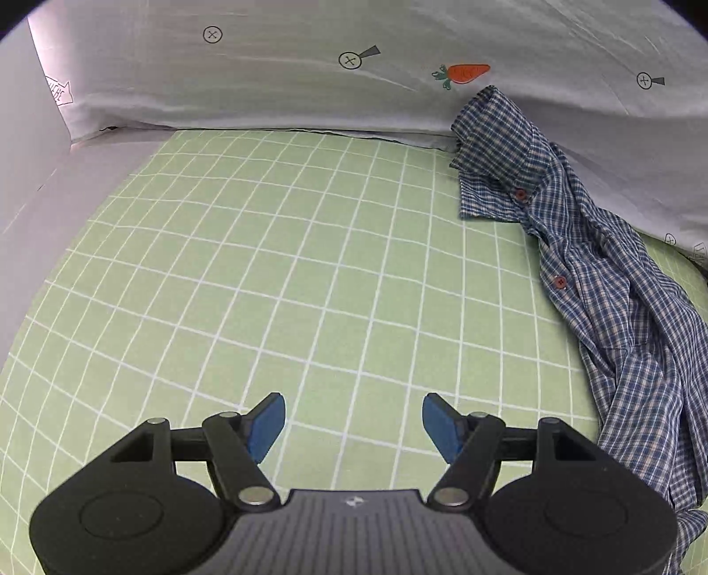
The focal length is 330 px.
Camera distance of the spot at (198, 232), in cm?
37.6 cm.
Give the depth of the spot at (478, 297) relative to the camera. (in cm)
35.4 cm.
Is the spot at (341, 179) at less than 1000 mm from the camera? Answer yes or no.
Yes.
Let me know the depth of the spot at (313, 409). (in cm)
28.7 cm.
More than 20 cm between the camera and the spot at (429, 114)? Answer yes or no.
Yes.
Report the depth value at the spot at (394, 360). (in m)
0.314 m.
